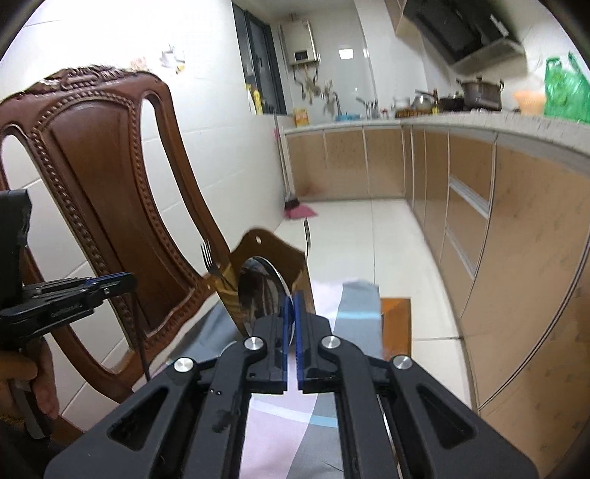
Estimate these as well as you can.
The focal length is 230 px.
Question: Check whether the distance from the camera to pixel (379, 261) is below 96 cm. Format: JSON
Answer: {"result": false}

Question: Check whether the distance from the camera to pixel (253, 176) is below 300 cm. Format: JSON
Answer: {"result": true}

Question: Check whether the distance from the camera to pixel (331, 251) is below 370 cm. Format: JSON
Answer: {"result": true}

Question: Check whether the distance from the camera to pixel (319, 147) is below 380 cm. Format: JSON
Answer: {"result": true}

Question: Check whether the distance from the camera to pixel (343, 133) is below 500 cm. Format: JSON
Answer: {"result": true}

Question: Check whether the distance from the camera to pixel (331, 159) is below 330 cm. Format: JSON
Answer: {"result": true}

